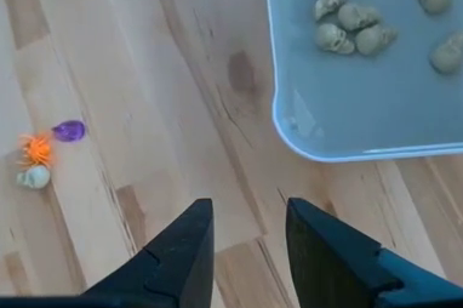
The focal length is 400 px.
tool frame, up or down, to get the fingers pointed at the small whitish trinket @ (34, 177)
Down

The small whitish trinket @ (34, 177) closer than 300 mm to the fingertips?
Yep

